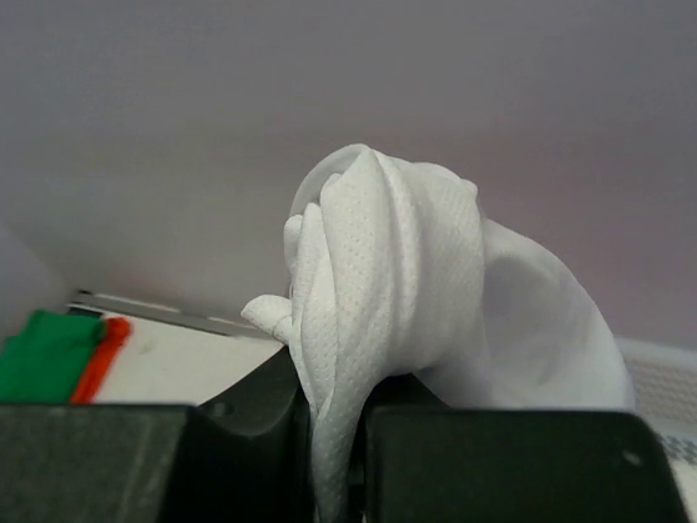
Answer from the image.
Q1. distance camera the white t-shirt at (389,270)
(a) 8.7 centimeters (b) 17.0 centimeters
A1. (a) 8.7 centimeters

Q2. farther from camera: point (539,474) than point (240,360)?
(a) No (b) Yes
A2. (a) No

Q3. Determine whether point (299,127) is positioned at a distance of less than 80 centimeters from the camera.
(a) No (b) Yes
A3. (b) Yes

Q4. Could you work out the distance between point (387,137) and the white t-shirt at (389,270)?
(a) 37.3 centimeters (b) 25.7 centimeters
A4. (a) 37.3 centimeters

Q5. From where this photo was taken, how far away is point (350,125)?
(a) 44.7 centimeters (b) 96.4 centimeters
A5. (a) 44.7 centimeters

